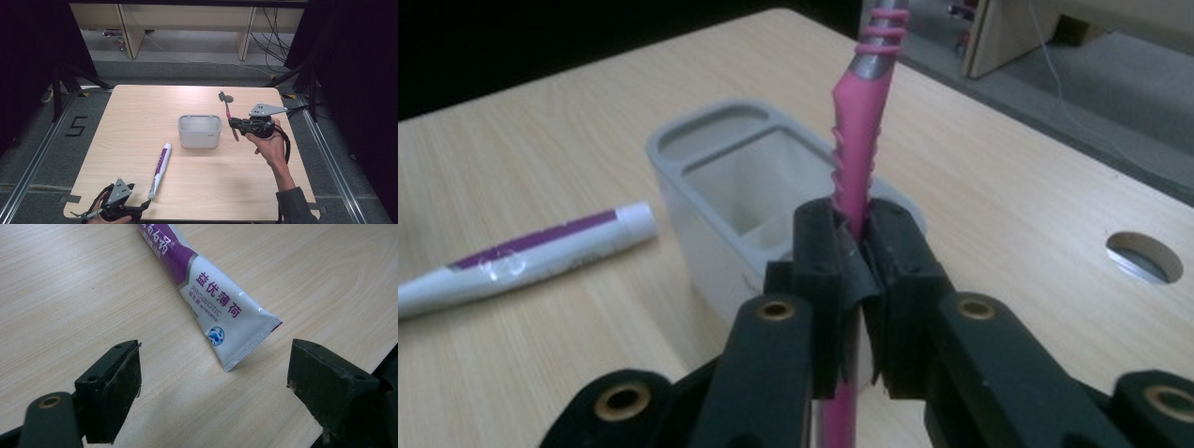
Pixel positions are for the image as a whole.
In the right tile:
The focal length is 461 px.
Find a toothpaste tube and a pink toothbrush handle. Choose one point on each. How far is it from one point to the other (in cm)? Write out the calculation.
Toothpaste tube: pixel (506, 263), depth ~ 29.9 cm
Pink toothbrush handle: pixel (850, 151), depth ~ 9.2 cm
Difference in the image plane ~ 21.0 cm
Depth difference = 29.9 - 9.2 = 20.7 cm
Total distance = sqrt(difference in the image plane**2 + depth difference**2) = sqrt(21.0**2 + 20.7**2) = 29.5 cm
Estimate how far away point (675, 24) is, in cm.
74.4
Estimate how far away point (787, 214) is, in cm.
31.1
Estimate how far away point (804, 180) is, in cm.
27.3
